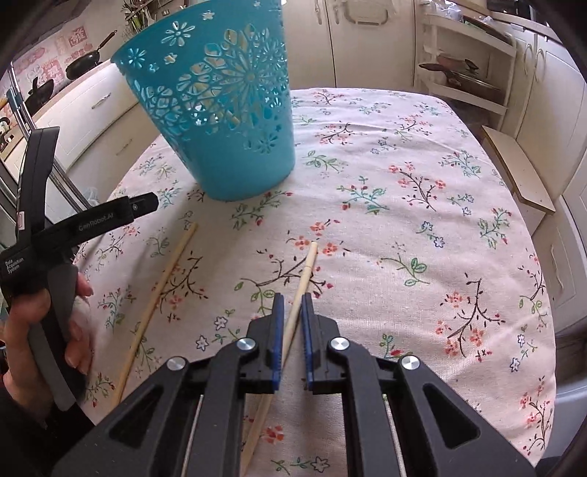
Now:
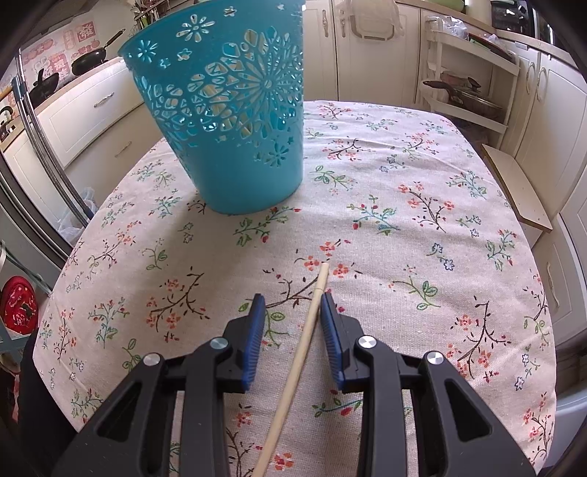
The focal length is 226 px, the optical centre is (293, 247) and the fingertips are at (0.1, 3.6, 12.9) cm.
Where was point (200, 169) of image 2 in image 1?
[195, 161]
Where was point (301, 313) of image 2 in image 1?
[291, 290]
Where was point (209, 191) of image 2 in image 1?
[206, 180]
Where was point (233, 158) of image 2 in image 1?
[225, 148]
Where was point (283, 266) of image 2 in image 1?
[275, 247]
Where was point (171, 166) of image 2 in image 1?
[172, 159]
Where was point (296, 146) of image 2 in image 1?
[286, 133]
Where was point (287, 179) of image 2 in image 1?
[278, 165]
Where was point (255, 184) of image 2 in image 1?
[248, 171]
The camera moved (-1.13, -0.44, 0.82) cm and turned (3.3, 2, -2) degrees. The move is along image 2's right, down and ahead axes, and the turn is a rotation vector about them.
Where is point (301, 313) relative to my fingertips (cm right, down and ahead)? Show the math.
Same point in image 1: (291, 290)
Lens distortion: small
With the camera's turn undone = (291, 290) rotated by (-3.3, -2, 2) degrees = (281, 303)
Parallax in x = 281 - 301 = -20 px
Pixels from centre = 281 - 293 = -12 px
Depth = (focal length · move right - pixels from centre · move ahead) / parallax = (226 · (-1.13) - (-12) · 0.82) / (-20) = (-255.38 - (-9.84)) / (-20) = -245.54 / (-20) = 12.3 cm
Right of the camera = (x - centre x) · depth / focal length = (301 - 293) · 12.3 / 226 = 0.4 cm
Down from the camera = (y - centre y) · depth / focal length = (313 - 247) · 12.3 / 226 = 3.6 cm
Offset = (right, down, depth) - fingertips = (0.4, 3.6, 12.3) - (0.1, 3.6, 12.9) = (0.3, 0.0, -0.6) cm
Between the fingers? yes
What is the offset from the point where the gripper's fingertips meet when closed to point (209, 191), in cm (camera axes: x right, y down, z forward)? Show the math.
Same point in image 1: (206, 180)
Lens distortion: small
With the camera's turn undone = (206, 180) rotated by (-3.3, -2, 2) degrees = (200, 190)
Parallax in x = 200 - 209 = -9 px, too small to triangulate
Depth ≈ 16.6 cm
Right of the camera ≈ -6.6 cm
Down from the camera ≈ -4.4 cm
Offset = (right, down, depth) - fingertips = (-6.6, -4.4, 16.6) - (0.1, 3.6, 12.9) = (-6.7, -8.0, 3.7) cm
Between the fingers? no
